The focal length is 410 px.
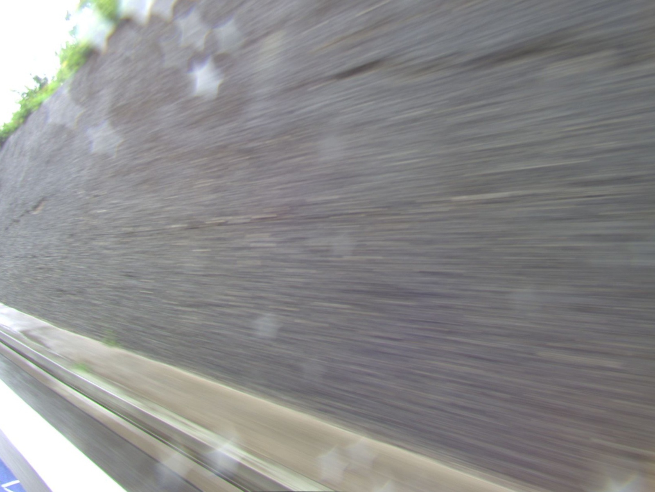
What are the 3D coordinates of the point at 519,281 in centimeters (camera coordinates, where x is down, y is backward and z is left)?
(21, -256, -115)

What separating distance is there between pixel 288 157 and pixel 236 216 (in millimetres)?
877

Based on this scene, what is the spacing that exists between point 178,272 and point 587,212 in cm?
419

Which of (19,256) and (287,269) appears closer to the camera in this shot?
(287,269)

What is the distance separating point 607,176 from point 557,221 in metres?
0.34

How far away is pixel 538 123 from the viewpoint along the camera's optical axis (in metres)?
2.72

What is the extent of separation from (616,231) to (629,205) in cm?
15

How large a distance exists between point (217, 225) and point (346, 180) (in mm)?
1887

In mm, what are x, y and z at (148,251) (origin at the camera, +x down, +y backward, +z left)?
(78, -5576, 2528)

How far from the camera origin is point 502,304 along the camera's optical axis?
2.58 m

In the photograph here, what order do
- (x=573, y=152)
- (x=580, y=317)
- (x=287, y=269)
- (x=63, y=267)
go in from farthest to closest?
1. (x=63, y=267)
2. (x=287, y=269)
3. (x=573, y=152)
4. (x=580, y=317)

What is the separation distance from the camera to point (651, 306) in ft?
7.03

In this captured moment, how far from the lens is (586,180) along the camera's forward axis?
251 centimetres

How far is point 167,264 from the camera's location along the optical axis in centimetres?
516

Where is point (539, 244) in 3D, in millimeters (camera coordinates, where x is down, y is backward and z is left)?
(-5, -2542, -1262)

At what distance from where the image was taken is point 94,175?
767 cm

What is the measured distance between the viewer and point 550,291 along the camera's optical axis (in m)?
2.48

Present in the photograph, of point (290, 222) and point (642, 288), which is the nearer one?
point (642, 288)

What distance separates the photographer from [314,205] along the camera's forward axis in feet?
12.5

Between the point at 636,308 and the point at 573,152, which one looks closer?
the point at 636,308

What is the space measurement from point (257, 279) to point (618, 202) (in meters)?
2.81

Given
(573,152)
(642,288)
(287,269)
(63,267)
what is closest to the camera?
(642,288)

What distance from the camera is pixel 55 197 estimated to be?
895 centimetres
